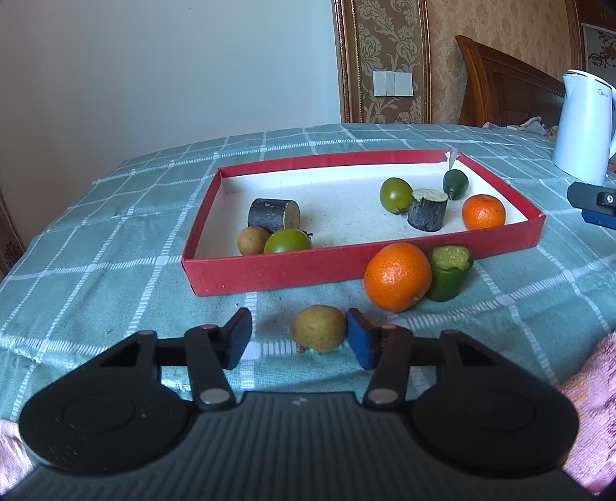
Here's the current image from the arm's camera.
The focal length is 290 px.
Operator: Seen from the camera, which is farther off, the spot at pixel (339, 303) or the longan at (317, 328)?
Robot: spot at pixel (339, 303)
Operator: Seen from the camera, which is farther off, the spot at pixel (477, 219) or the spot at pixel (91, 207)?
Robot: spot at pixel (91, 207)
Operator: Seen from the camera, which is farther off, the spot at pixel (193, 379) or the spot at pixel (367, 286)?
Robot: spot at pixel (367, 286)
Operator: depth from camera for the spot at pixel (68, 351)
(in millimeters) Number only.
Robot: 151
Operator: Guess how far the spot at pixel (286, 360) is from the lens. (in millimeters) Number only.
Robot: 153
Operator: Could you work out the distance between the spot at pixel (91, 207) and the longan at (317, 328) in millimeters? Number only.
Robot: 437
